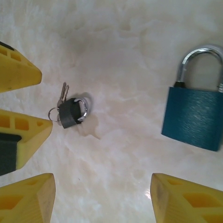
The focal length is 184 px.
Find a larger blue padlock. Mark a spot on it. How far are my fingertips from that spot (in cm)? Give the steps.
Where the fingertips would meet: pixel (102, 182), depth ≈ 9.3 cm
Larger blue padlock: pixel (197, 116), depth ≈ 11.1 cm
Ahead = object depth − fingertip depth = 11.1 − 9.3 = 1.8 cm
Right of the fingertips ≈ 5.8 cm
Down from the fingertips ≈ -3.4 cm
Distance = √(ahead² + right² + down²) = √(1.8² + 5.8² + (-3.4)²) = 7.0 cm
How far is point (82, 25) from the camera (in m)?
0.211
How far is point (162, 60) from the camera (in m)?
0.141
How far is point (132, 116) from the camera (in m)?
0.163
